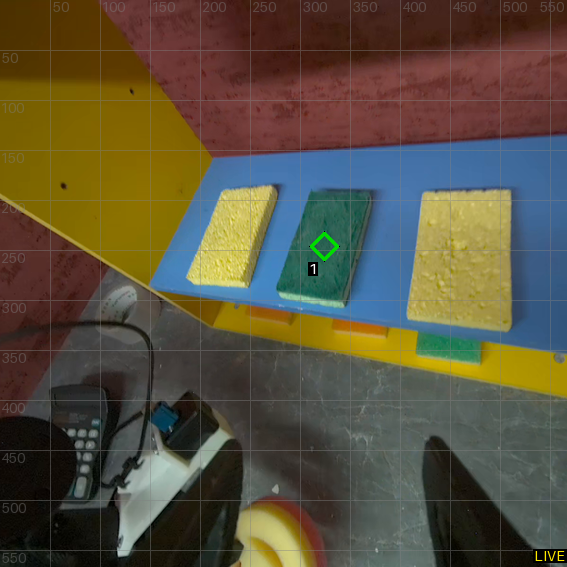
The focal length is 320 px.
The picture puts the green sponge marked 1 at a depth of 31.0 cm.
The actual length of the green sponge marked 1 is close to 11.9 cm.
